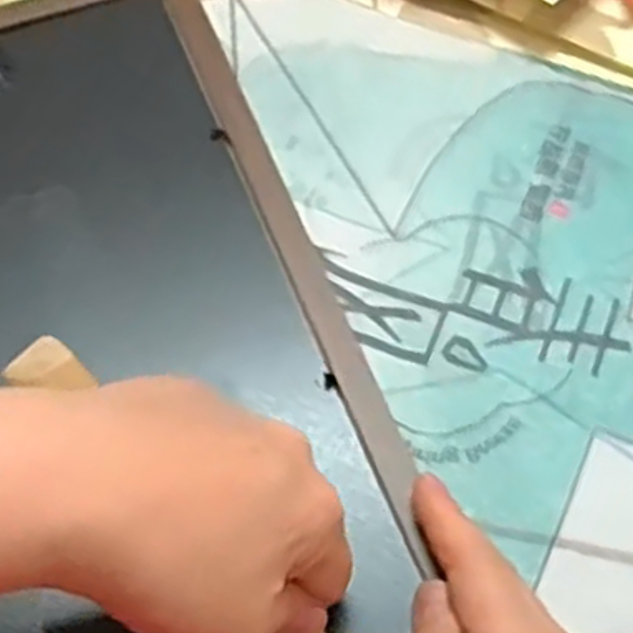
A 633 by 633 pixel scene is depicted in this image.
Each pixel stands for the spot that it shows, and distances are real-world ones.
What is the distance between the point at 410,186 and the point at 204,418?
224 millimetres

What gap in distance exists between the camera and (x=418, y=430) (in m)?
0.415

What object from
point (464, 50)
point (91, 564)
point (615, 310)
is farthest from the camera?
point (464, 50)

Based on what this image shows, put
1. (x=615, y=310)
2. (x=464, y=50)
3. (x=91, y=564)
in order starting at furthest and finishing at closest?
(x=464, y=50) → (x=615, y=310) → (x=91, y=564)

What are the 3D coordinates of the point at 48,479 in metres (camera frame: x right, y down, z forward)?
(-0.063, 0.039, 0.244)

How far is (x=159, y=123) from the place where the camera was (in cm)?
44.5

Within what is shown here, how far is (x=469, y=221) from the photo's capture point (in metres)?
0.473

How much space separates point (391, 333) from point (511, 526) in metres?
0.097

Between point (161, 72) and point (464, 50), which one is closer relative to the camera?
point (161, 72)

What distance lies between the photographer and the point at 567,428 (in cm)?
41.5

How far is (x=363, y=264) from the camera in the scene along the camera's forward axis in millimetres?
459

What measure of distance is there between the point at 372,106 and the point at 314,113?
0.028 meters

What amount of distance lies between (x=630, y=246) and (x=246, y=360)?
18.9cm

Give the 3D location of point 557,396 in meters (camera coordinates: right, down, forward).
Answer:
(0.100, 0.033, 0.423)

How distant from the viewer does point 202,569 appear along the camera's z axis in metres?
0.261

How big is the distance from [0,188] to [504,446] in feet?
0.746

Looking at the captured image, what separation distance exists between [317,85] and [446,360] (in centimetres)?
16.2

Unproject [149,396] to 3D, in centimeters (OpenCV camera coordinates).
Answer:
(-4.6, 2.3, 28.7)

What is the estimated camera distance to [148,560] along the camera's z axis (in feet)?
0.834

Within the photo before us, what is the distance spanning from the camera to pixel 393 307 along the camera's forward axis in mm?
447

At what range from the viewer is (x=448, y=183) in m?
0.483

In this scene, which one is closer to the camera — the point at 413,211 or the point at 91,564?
the point at 91,564

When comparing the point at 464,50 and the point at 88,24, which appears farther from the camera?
the point at 464,50
